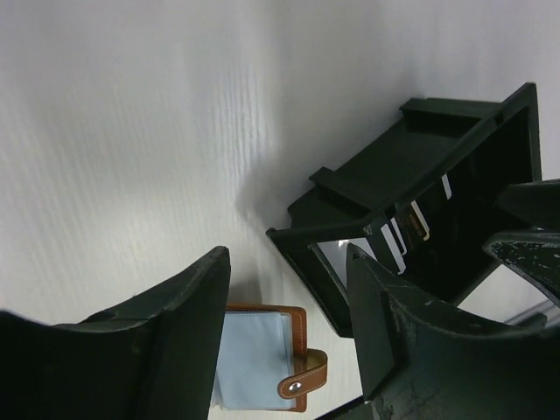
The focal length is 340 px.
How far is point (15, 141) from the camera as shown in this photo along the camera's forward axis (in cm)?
16.6

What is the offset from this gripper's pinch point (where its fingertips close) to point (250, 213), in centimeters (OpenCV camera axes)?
(-2.4, -1.7, 8.7)

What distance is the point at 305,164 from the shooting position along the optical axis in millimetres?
242

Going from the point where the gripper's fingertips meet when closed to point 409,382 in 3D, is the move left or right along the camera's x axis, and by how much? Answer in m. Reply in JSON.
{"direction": "right", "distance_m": 0.025}

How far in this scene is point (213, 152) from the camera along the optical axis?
21.1 cm

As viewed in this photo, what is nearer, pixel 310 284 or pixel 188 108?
pixel 188 108

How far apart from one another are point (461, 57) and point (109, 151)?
0.886ft

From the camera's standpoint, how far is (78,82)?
169 millimetres

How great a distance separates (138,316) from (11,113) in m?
0.150

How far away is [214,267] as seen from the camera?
11.9cm

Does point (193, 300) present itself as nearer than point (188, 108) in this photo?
Yes

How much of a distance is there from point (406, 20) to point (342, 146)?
0.324 ft

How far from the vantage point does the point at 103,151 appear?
0.184 m

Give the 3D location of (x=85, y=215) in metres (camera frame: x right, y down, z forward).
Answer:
(-0.112, 0.003, 0.191)

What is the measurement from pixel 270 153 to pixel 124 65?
9.8 centimetres

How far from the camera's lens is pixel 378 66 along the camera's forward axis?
24.2 cm

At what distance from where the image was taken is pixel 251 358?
249mm

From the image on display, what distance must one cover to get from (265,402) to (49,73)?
25.3 cm

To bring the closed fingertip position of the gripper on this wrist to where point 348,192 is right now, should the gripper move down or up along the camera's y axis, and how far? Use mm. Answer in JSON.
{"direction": "up", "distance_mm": 31}

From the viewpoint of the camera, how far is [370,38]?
0.232 m

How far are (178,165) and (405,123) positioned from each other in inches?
6.53

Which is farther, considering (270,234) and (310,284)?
(310,284)

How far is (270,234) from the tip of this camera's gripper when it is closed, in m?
0.071

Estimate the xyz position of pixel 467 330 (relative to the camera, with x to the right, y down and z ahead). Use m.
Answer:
(0.033, 0.021, 0.060)

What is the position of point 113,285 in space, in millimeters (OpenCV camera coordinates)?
(-106, 47, 211)

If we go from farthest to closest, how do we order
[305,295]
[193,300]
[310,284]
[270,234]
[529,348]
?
[305,295], [310,284], [270,234], [193,300], [529,348]

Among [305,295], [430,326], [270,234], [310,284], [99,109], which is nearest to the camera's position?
[430,326]
